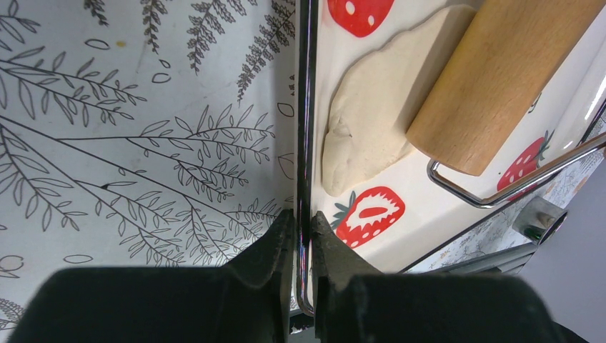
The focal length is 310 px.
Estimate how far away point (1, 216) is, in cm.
8.5
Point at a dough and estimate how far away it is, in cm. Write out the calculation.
Location: (390, 78)
Edge pixels: (341, 193), (417, 26)
Apparent span = √((417 - 341)² + (193 - 26)²) = 183 px
Real span ≈ 8.2 cm
Distance from the camera = focal length × real span / apparent span = 310 × 8.2 / 183 = 13.9 cm
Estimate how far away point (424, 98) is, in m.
0.155
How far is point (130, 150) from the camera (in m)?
0.096
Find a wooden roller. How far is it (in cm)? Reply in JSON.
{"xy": [524, 32], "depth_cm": 12.1}
